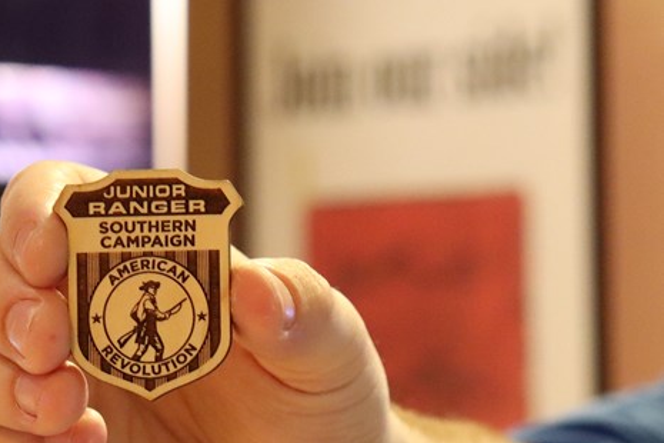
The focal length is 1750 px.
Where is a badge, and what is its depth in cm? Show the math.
Location: (150, 276)
Endpoints: (147, 170), (150, 399)
Span in the image = √((150 - 147)² + (399 - 170)²) = 229 px
Physical span ≈ 6.2 cm
Depth = focal length × physical span / span in the image = 1750 × 6.2 / 229 = 47.4 cm
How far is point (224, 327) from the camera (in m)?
0.47
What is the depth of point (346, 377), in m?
0.51
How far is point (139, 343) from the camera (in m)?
0.48
